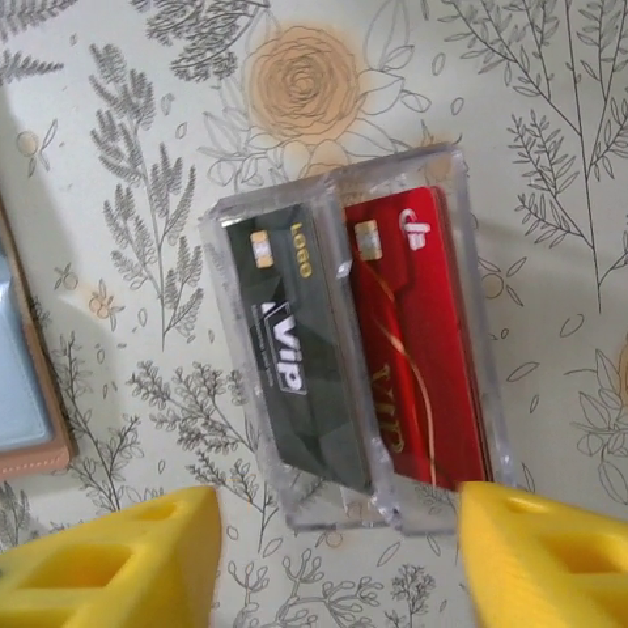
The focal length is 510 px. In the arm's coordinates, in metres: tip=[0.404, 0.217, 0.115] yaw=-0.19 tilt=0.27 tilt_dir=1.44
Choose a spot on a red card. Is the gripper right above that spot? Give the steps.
Red card: pixel (402, 274)
Spot straight below the gripper: (341, 405)
Offset right in the picture: about 0.017 m
Offset up in the picture: about 0.038 m
Picture right, in the arm's axes = (cos(yaw), sin(yaw)) = (cos(-0.19), sin(-0.19)) = (0.982, -0.189)
Picture up, in the arm's axes = (-sin(yaw), cos(yaw)) = (0.189, 0.982)
Move = offset right * picture right + offset up * picture up = 0.017 * (0.982, -0.189) + 0.038 * (0.189, 0.982) = (0.024, 0.034) m
Goal = tip + move = (0.404, 0.217) + (0.024, 0.034) = (0.428, 0.251) m
Distance to move = sqrt(0.024^2 + 0.034^2) = 0.042 m
Lined up (within 0.02 m)? 0.042 >= 0.02, so no
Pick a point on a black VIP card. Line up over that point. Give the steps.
Black VIP card: pixel (274, 245)
Spot straight below the gripper: (341, 405)
Offset right in the picture: about -0.020 m
Offset up in the picture: about 0.046 m
Picture right, in the arm's axes = (cos(yaw), sin(yaw)) = (cos(-0.19), sin(-0.19)) = (0.982, -0.189)
Picture up, in the arm's axes = (-sin(yaw), cos(yaw)) = (0.189, 0.982)
Move = offset right * picture right + offset up * picture up = -0.020 * (0.982, -0.189) + 0.046 * (0.189, 0.982) = (-0.011, 0.049) m
Goal = tip + move = (0.404, 0.217) + (-0.011, 0.049) = (0.393, 0.266) m
Distance to move = sqrt((-0.011)^2 + 0.049^2) = 0.050 m
Lined up already (within 0.02 m)? 0.050 >= 0.02, so no
